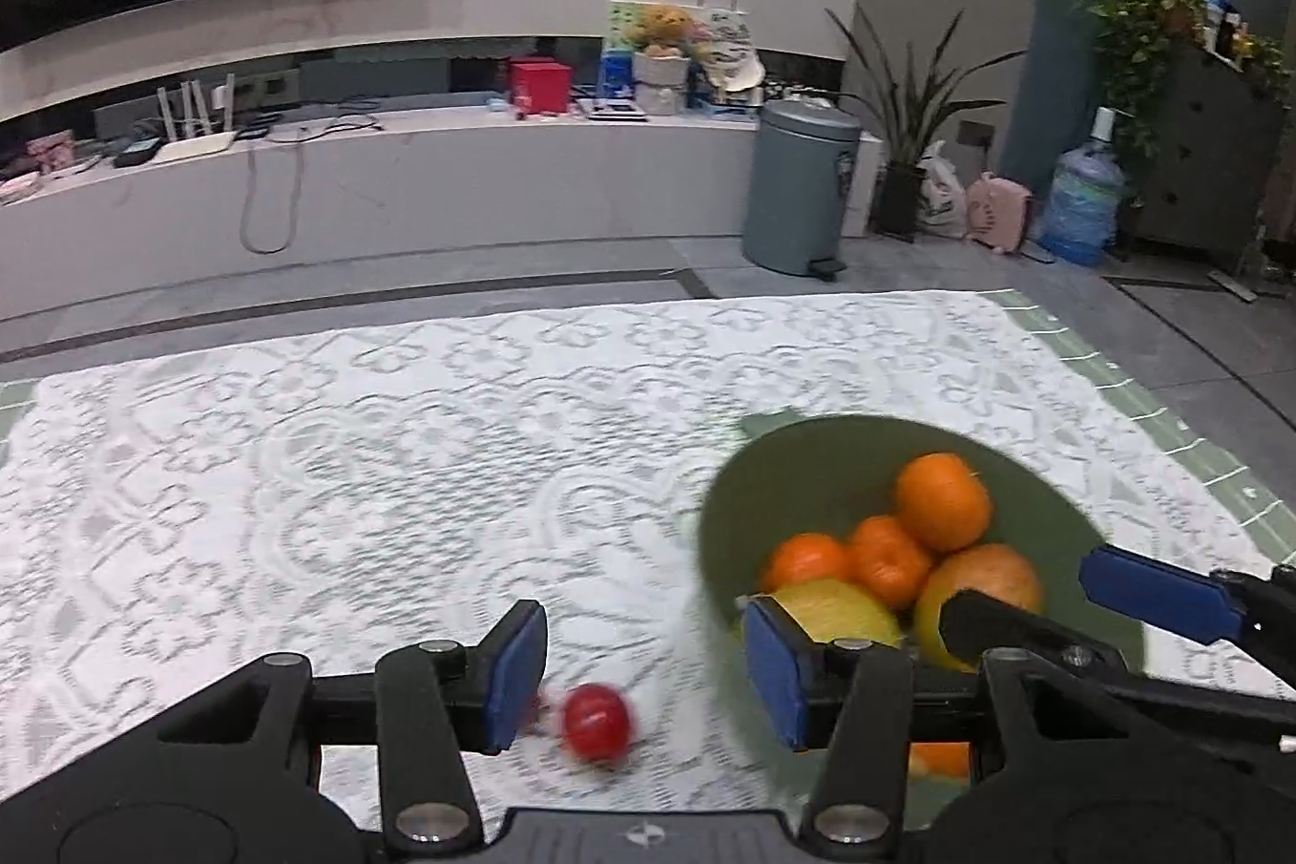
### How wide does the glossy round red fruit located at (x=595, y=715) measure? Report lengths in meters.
0.027

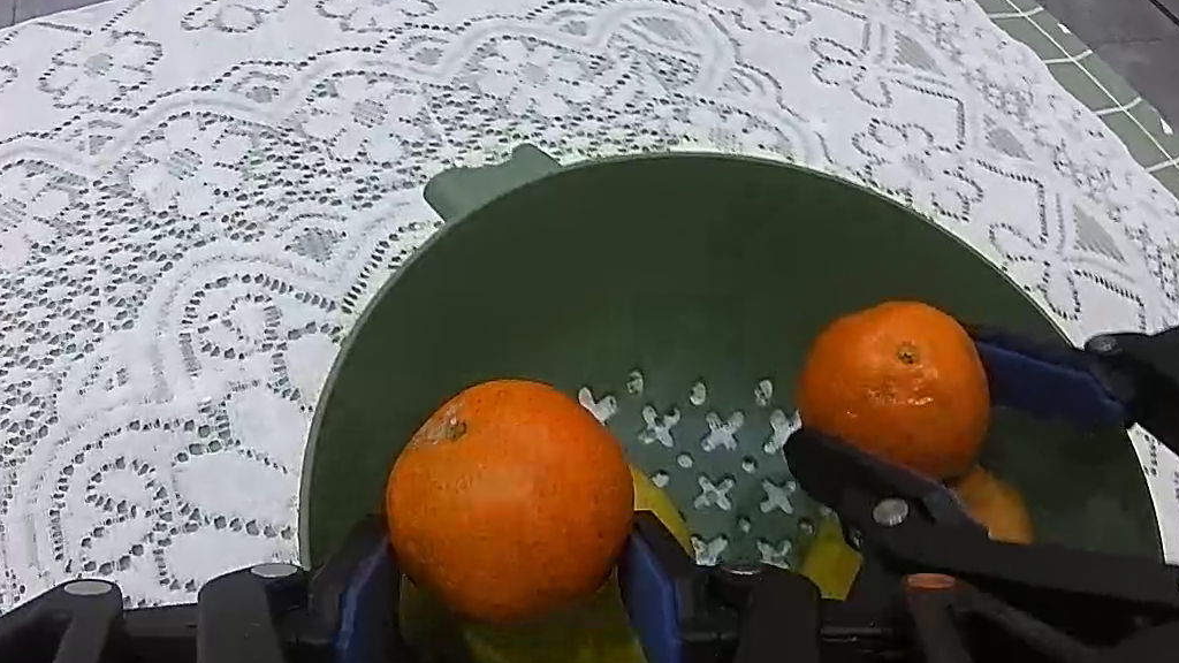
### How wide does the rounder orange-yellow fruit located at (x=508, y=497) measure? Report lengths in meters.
0.039

